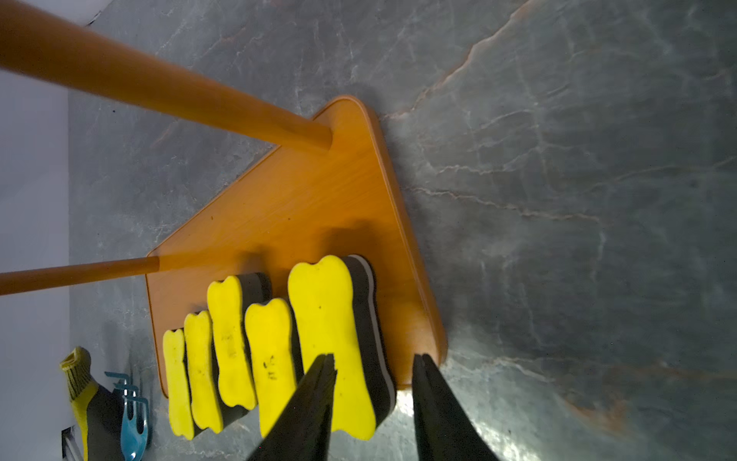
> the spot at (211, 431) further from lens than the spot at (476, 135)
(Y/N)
Y
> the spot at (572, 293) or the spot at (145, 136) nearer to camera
The spot at (572, 293)
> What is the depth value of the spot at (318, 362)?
Around 8.9 centimeters
